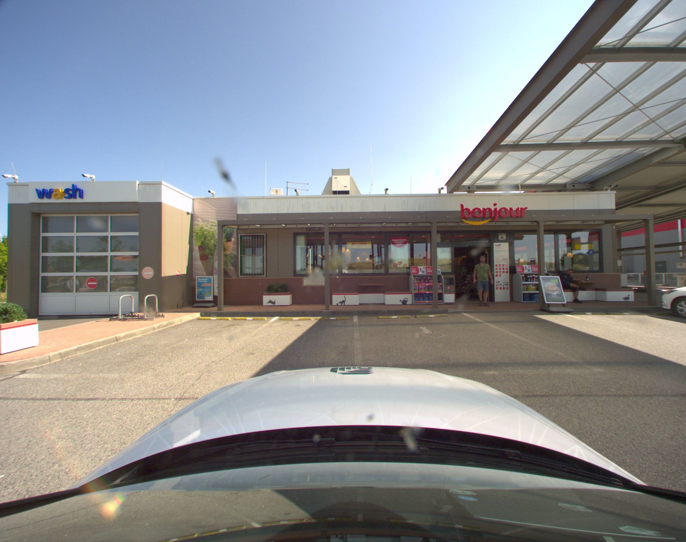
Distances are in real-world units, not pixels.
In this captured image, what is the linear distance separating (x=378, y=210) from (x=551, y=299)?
666cm

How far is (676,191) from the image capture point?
15.1 metres

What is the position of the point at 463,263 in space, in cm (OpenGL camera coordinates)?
(670, 36, -1486)

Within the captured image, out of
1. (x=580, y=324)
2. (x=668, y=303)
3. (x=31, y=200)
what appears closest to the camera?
(x=580, y=324)

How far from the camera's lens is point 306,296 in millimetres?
10302

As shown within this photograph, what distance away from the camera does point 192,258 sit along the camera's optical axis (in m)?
10.3

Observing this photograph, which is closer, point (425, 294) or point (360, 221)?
point (360, 221)

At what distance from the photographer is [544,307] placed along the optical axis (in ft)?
27.5

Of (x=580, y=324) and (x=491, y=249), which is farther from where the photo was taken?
(x=491, y=249)

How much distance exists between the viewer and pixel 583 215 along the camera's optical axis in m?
8.73

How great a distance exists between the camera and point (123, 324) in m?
6.57

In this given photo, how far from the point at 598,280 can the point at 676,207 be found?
16.4 m

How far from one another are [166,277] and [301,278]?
468 cm

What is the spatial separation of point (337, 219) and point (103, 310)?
8.86 m

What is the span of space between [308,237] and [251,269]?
3.21 m

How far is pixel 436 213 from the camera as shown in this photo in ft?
34.1

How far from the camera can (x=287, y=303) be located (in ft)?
32.2

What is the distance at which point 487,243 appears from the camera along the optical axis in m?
10.3

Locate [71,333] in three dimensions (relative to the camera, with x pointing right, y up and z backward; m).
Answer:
(-6.08, -1.39, -5.66)

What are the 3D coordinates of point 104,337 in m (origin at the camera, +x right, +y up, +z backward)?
(-5.00, -1.38, -5.26)

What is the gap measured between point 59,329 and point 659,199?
95.5 feet

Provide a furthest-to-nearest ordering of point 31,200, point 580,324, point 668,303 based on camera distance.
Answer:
point 31,200
point 668,303
point 580,324

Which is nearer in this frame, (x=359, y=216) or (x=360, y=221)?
(x=360, y=221)
